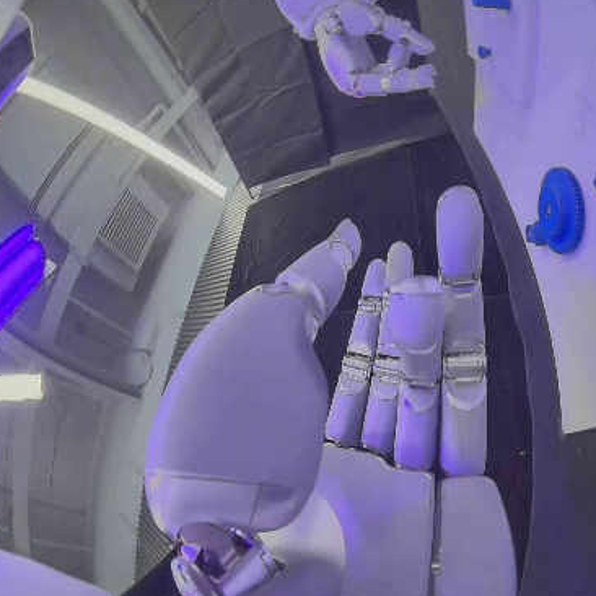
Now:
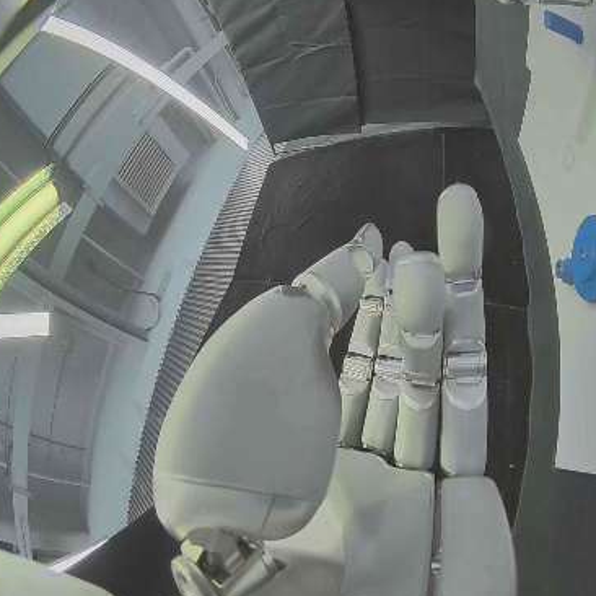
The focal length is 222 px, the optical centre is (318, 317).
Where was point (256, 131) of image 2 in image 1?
[232, 178]
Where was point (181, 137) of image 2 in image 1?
[161, 193]
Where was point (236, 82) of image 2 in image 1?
[210, 133]
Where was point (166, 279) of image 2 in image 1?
[155, 333]
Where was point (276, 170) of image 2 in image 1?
[254, 212]
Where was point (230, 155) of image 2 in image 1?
[209, 205]
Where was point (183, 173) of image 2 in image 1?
[165, 228]
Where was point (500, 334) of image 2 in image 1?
[489, 325]
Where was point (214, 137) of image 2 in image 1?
[192, 190]
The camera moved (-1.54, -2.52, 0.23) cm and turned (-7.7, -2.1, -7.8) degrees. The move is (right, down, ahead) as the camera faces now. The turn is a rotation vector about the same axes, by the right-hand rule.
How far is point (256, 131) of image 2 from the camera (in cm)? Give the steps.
In image 1: (232, 178)
Lens distortion: too large to triangulate
Estimated depth ≈ 177.6 cm
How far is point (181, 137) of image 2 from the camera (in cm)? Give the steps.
In image 1: (161, 193)
Lens distortion: too large to triangulate
Estimated depth ≈ 184.0 cm
